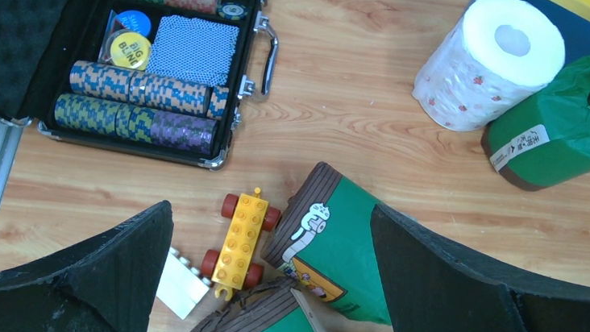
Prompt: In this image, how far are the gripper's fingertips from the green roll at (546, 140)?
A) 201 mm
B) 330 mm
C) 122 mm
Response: B) 330 mm

